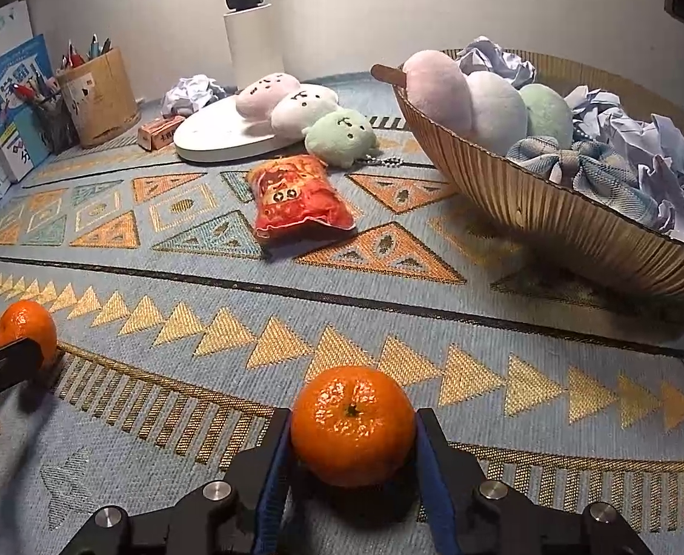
Operator: Let me know whether the spot at pixel (178,27) is farther from the camera than 18 cm. Answer yes or no.
Robot: yes
Operator: Let me know whether the ribbed brown bowl seen at (588,233) is farther from the camera than 20 cm. Answer yes or no.
Robot: no
Operator: Let me know whether the plush skewer seen at (309,112) is farther from the camera than 60 cm. Answer yes or no.
Robot: no
Operator: Let me know whether the red snack bag seen at (297,197) is farther from the camera than 30 cm. Answer yes or no.
Robot: no
Operator: Let me know whether the spot at pixel (62,298) is farther from the camera than 40 cm. Answer yes or no.
Robot: no
Operator: Let me know whether the spot at pixel (468,72) is farther from the camera than 10 cm. Answer yes or no.
Robot: yes
Operator: Compare the depth of the spot at pixel (524,126) and the spot at pixel (80,413). Which is farther?
Robot: The spot at pixel (524,126) is more distant.
Operator: Tell me how far into the scene the spot at pixel (630,400) sits, measured from the camera. Report lengths in centimetres.
Robot: 11.9 cm or so.
